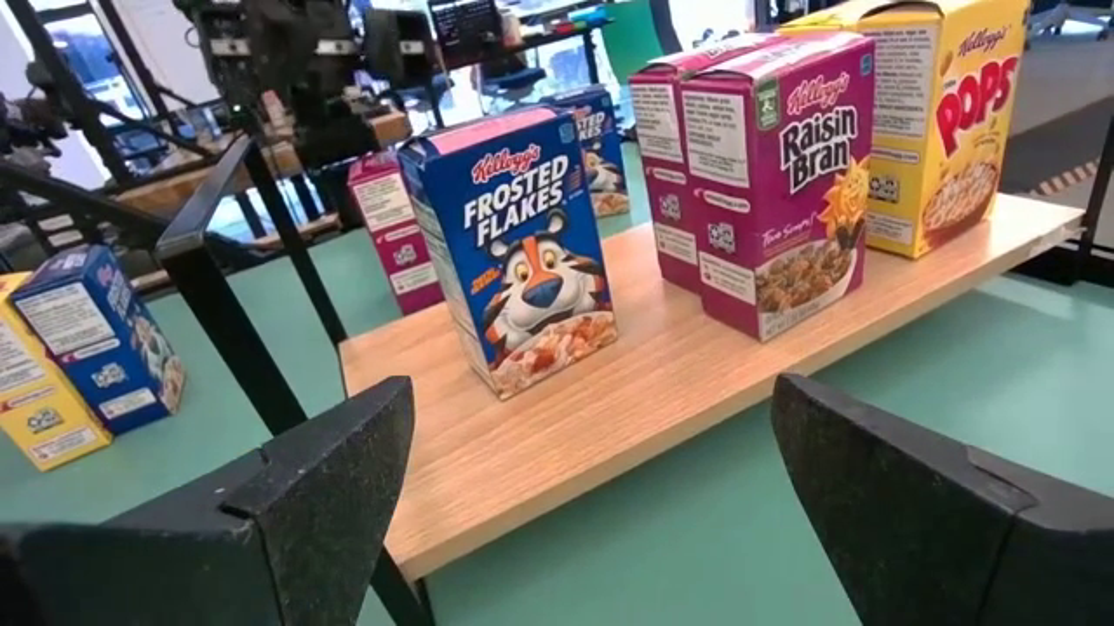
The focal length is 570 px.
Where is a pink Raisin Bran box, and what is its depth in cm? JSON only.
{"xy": [778, 105], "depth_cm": 21.7}
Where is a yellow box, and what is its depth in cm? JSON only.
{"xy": [949, 42], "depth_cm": 24.2}
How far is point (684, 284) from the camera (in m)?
0.323
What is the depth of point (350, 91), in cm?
47.7
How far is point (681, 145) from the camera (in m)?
0.269
